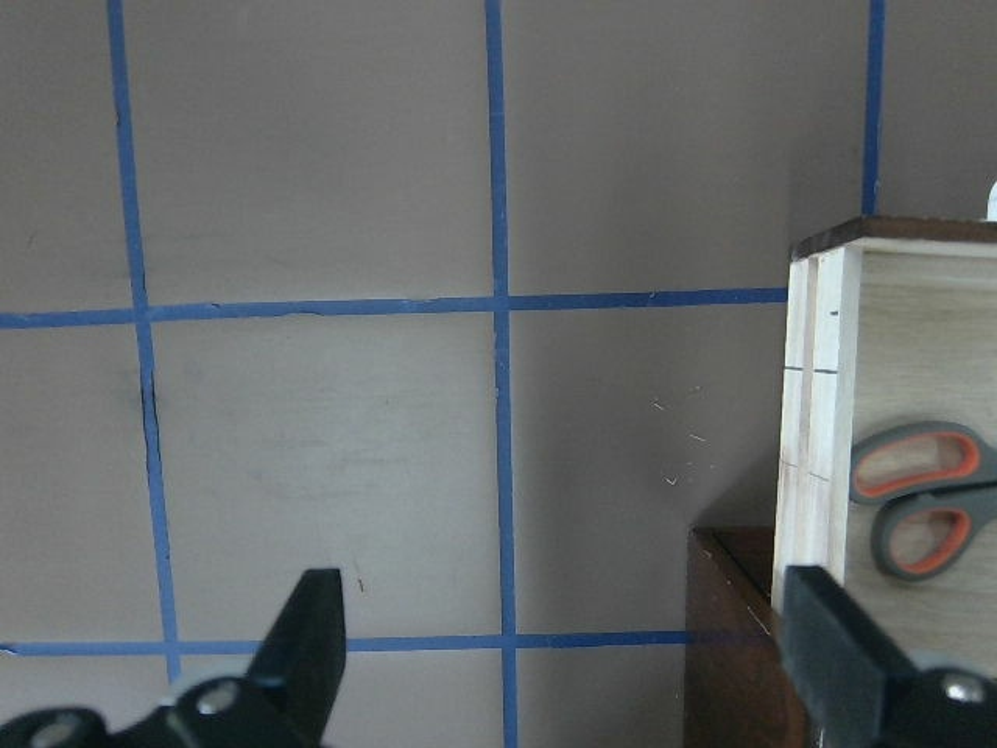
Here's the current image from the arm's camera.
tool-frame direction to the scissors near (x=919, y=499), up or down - down
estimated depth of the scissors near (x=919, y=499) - 37 cm
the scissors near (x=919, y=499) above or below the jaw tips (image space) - above
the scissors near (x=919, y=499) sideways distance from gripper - right: 20 cm
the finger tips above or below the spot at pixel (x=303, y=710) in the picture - above
